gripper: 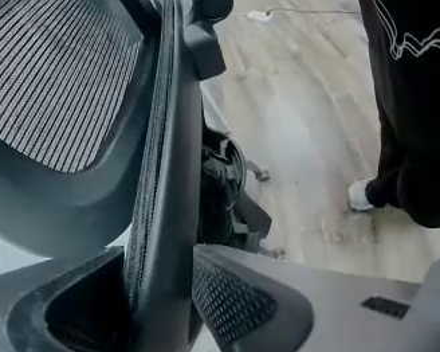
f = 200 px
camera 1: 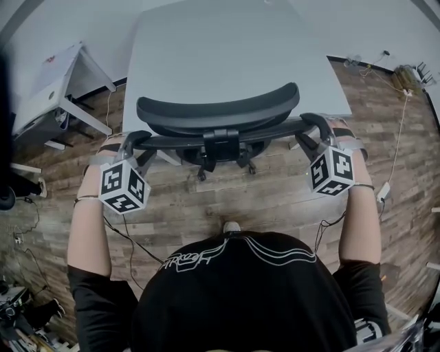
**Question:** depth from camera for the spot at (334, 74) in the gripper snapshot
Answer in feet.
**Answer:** 3.7ft

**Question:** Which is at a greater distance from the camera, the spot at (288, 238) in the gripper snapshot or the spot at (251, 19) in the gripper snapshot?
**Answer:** the spot at (251, 19) in the gripper snapshot

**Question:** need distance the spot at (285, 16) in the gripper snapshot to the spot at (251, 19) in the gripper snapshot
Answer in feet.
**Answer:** 1.0ft

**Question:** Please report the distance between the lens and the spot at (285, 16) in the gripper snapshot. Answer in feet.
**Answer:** 4.6ft

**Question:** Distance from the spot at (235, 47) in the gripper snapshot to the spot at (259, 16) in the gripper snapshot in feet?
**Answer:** 1.3ft

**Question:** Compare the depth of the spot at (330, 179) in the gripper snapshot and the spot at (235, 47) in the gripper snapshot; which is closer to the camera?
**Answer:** the spot at (330, 179) in the gripper snapshot

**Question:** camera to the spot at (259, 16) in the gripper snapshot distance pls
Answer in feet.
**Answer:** 5.0ft

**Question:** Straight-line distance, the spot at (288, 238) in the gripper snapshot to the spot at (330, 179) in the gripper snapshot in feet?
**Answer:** 1.1ft

